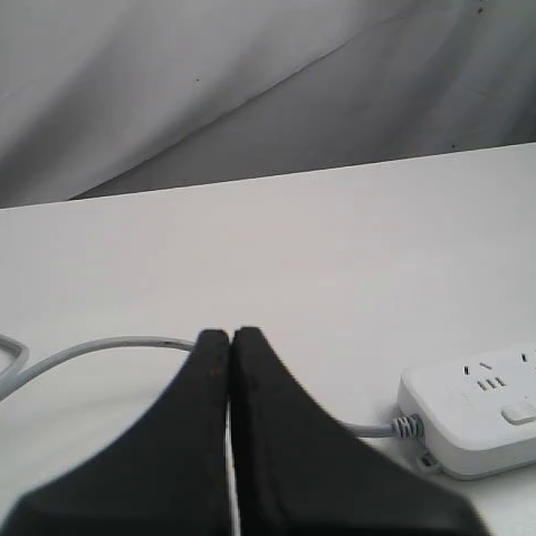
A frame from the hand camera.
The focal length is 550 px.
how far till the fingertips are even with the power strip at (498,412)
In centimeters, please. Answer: 16.2 centimeters from the fingertips.
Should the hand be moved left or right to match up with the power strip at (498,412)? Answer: Right, no doubt.
